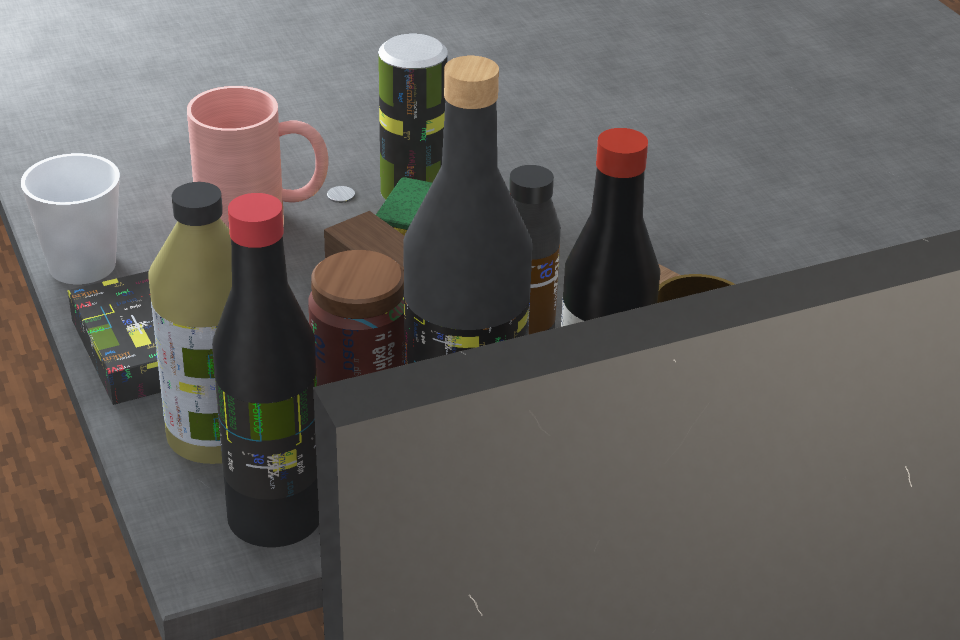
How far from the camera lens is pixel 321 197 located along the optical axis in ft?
4.61

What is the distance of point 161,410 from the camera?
1.18 metres

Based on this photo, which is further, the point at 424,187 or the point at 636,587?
the point at 424,187

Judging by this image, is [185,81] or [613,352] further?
[185,81]

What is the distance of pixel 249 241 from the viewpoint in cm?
96.1

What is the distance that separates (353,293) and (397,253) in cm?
18.4

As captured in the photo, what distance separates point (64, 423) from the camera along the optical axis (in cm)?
249.9

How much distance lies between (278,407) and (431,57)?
1.320 feet

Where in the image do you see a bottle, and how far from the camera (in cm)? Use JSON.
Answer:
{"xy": [191, 318], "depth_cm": 107.0}

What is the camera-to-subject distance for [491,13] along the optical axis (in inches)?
66.07

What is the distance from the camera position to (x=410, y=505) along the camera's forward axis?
524mm

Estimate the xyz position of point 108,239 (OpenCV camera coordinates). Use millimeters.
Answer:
(-276, -60, 1289)

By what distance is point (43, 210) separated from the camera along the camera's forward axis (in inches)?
49.36

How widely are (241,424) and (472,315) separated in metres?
0.15

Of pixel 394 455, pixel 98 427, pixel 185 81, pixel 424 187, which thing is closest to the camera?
pixel 394 455

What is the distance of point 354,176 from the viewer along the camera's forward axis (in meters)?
1.43

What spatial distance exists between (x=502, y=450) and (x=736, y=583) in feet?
0.43

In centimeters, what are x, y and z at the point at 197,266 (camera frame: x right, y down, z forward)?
(-17.2, -3.3, 106.0)
